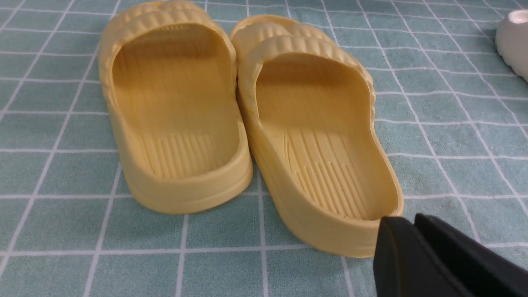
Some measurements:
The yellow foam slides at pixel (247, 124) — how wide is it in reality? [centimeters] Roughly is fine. approx. 10 centimeters
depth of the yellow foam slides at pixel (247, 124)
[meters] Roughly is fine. approx. 0.26 meters
